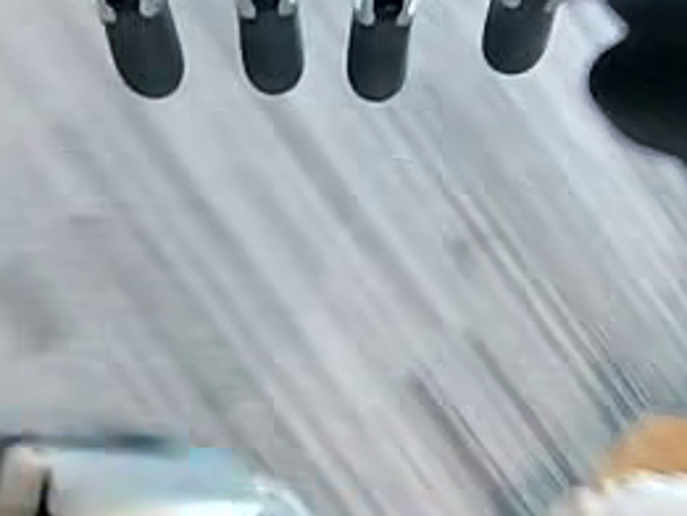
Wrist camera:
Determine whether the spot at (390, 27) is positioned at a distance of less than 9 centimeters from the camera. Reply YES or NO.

NO.

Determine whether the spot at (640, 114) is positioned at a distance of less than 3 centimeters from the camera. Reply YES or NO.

NO.

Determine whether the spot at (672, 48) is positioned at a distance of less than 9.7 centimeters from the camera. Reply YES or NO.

YES.

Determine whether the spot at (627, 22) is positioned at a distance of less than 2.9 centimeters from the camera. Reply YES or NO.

NO.

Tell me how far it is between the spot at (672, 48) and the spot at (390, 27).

Approx. 11.5 centimeters.

